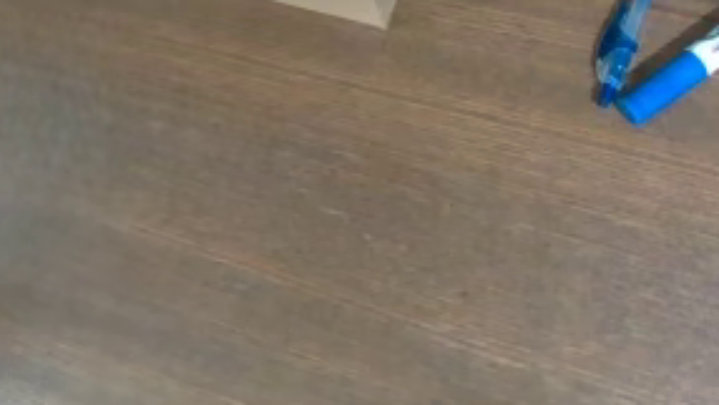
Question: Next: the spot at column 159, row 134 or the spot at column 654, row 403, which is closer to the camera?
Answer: the spot at column 654, row 403

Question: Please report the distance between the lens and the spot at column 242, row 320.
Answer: 39.4 cm

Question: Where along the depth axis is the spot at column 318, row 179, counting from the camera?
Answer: 40.3 cm

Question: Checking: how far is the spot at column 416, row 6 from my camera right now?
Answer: 41.4 cm

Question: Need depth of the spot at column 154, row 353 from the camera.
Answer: 39.7 cm

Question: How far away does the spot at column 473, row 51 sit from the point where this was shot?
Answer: 40.5 cm

